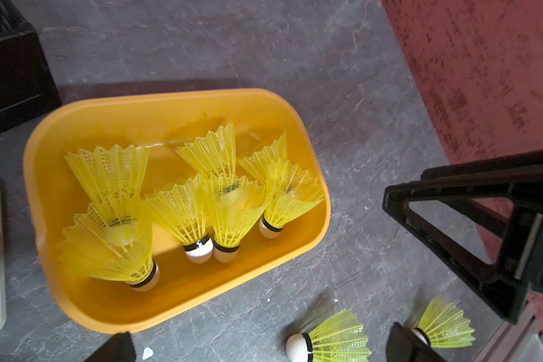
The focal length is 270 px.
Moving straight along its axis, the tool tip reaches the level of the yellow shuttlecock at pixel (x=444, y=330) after 6.9in.
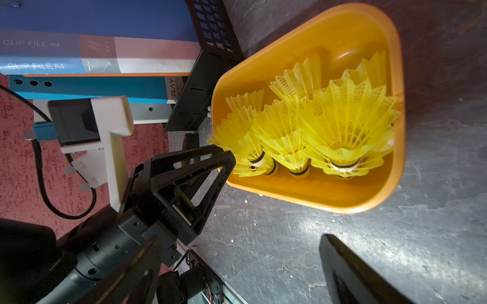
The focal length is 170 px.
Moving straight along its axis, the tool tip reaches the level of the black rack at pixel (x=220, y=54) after 10.1in.
